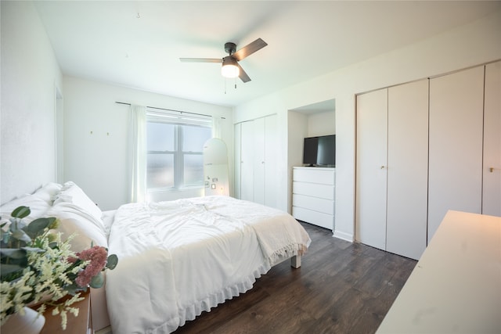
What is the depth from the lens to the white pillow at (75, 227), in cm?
111.1
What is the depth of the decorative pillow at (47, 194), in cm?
162.3
